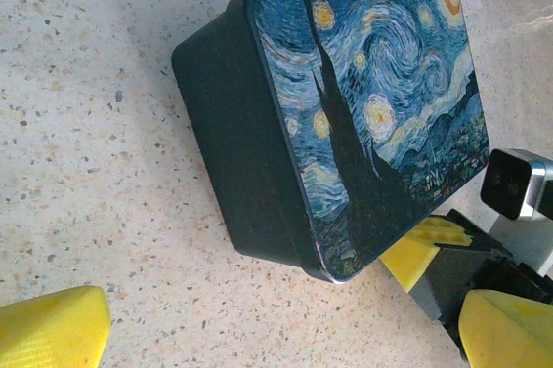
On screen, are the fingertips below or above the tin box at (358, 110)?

In the frame, the fingertips are below the tin box at (358, 110).

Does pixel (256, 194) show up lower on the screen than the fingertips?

No.

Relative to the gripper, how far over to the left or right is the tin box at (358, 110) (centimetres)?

3.3 cm right, roughly.

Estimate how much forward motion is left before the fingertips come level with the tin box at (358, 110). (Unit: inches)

Estimated 3.9 in.

